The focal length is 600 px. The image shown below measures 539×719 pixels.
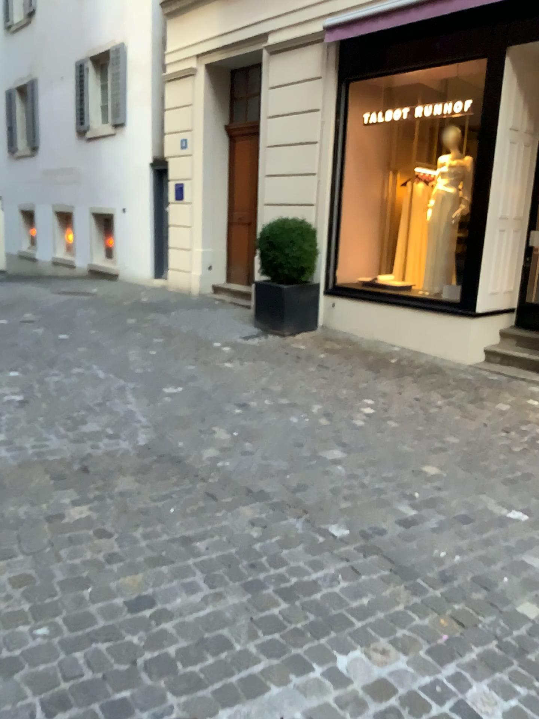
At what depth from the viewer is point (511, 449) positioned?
4273mm

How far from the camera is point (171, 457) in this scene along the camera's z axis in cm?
346

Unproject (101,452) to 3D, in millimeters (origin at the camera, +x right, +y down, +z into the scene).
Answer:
(-943, 567, 3406)

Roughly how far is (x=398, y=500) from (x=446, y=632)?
3.60 ft

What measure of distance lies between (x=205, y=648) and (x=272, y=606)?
337mm

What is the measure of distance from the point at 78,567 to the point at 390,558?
1286 mm

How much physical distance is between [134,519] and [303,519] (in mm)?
786

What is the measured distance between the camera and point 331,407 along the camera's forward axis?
15.9 feet

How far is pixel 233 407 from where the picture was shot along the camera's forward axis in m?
4.56

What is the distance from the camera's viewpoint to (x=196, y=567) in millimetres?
2363

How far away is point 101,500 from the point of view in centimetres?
283

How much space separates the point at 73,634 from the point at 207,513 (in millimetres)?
985

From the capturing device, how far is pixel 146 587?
7.20ft

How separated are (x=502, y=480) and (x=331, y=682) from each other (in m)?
2.23

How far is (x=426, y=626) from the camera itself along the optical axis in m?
2.17

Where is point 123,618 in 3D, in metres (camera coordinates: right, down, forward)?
(-0.48, 0.89, 2.01)

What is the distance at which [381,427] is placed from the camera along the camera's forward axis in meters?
4.48

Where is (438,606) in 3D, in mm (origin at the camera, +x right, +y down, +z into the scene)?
(644, 969, 2297)
